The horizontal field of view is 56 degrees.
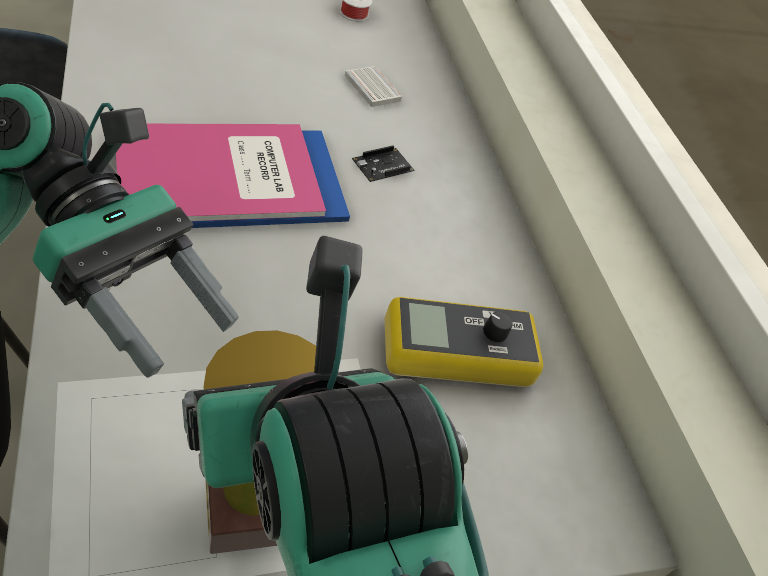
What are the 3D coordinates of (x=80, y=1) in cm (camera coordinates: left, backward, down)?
(46.5, -109.8, -43.9)

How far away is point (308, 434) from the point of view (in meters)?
0.278

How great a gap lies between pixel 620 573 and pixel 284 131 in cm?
66.8

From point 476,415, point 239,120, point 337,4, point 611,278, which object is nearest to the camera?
point 476,415

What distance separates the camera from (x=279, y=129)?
0.970m

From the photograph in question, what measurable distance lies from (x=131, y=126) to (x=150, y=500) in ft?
1.059

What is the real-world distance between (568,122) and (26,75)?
106.7cm

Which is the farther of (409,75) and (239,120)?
(409,75)

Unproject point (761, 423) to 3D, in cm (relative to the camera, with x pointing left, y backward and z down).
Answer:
(-37.7, -71.6, 13.5)

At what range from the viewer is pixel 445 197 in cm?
98.0

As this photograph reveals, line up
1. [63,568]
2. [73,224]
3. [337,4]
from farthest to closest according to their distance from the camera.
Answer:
[337,4] > [63,568] > [73,224]

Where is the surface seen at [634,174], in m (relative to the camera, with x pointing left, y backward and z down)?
(-0.318, -0.910, -0.144)

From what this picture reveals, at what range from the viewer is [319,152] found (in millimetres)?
971

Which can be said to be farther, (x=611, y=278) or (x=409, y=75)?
(x=409, y=75)

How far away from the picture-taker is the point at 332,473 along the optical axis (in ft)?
0.892

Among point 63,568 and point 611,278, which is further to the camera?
point 611,278

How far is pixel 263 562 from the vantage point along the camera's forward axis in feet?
2.015

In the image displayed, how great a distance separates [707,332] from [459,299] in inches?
10.89

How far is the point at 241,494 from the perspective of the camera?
0.571 m

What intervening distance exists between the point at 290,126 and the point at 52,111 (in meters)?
0.451

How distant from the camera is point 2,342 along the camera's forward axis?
1.049 meters

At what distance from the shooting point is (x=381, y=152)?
1008mm

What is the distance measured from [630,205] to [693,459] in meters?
0.353
